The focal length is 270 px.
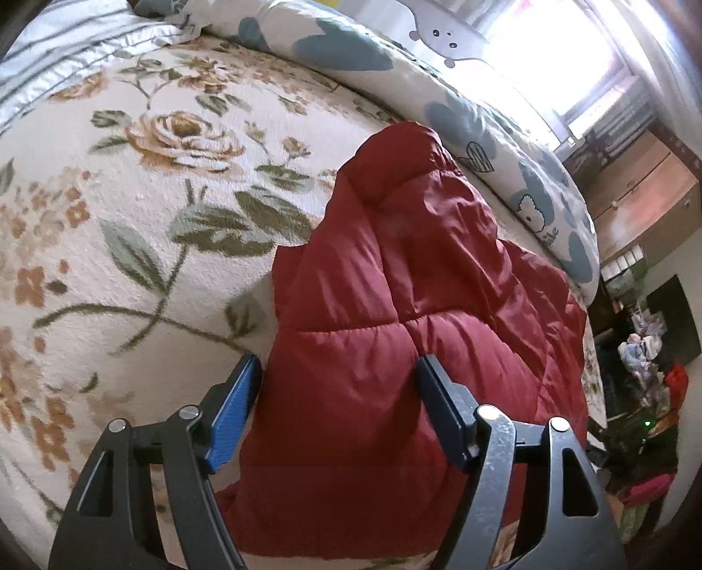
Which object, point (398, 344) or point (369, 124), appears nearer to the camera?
point (398, 344)

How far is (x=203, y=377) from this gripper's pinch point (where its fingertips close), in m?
0.088

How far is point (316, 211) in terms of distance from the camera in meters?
0.261

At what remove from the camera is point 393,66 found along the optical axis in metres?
0.453

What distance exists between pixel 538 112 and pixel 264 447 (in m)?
1.659

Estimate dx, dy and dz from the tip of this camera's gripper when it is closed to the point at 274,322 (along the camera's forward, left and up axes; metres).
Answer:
(0.061, 0.045, 0.010)

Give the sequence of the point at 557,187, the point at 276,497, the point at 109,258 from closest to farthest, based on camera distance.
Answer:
the point at 276,497 < the point at 109,258 < the point at 557,187

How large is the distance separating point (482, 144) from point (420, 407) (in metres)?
0.675

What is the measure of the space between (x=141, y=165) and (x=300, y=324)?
0.219 m

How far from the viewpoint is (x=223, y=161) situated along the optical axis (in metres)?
0.232

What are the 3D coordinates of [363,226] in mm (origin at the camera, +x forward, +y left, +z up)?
(154, -15, 35)

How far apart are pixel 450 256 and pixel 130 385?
8.34 inches

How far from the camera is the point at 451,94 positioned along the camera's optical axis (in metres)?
0.503

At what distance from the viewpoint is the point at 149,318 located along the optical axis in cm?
14.5

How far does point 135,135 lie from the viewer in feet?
0.625

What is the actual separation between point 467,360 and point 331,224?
0.107m

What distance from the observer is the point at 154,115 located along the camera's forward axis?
0.213 metres

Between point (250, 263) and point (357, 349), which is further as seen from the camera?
point (250, 263)

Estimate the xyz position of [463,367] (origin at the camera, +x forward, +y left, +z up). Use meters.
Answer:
(0.123, -0.064, -0.041)

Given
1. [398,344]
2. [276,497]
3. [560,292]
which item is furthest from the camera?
[560,292]

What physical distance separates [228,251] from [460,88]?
30.62 inches

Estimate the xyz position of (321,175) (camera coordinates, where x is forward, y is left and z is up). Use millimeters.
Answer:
(293, 19, 129)

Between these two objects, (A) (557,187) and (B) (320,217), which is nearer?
(B) (320,217)

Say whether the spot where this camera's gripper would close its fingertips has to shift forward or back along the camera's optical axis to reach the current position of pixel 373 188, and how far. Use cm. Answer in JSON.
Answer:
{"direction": "forward", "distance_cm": 4.2}

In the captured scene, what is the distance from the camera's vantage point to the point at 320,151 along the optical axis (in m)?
0.316

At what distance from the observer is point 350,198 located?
168 mm

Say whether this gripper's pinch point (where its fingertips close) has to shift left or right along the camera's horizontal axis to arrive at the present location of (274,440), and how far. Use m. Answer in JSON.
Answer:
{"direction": "left", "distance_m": 0.025}
